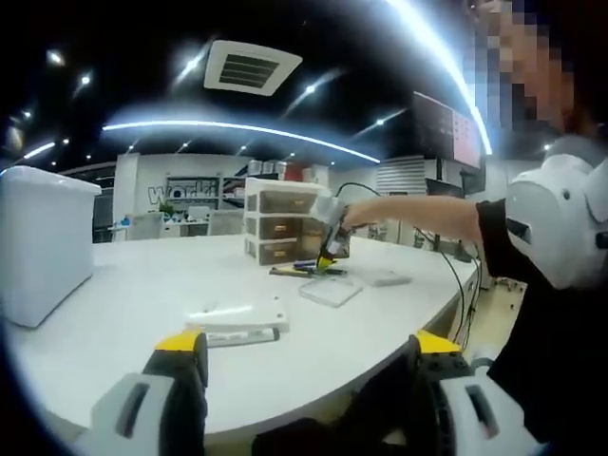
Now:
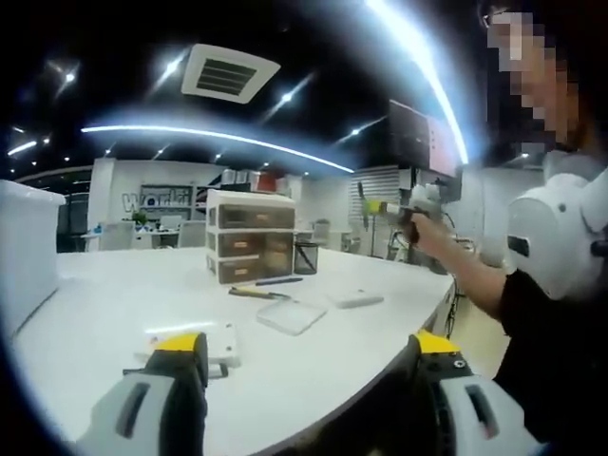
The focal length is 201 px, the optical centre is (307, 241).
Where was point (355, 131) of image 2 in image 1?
[380, 122]
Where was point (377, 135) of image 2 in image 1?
[402, 126]
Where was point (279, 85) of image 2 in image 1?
[303, 77]
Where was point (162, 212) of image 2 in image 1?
[189, 203]
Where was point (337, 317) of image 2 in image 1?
[372, 294]
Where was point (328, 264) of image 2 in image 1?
[358, 249]
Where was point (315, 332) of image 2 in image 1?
[353, 305]
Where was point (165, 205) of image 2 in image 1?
[192, 197]
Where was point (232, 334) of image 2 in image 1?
[280, 305]
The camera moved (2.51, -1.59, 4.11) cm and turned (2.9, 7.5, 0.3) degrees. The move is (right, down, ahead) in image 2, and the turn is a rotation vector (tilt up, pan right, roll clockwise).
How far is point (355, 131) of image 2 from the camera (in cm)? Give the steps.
Same point in image 1: (380, 122)
Lens distortion: too large to triangulate
Estimated depth ≈ 323.3 cm
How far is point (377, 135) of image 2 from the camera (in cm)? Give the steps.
Same point in image 1: (402, 126)
Lens distortion: too large to triangulate
Estimated depth ≈ 326.0 cm
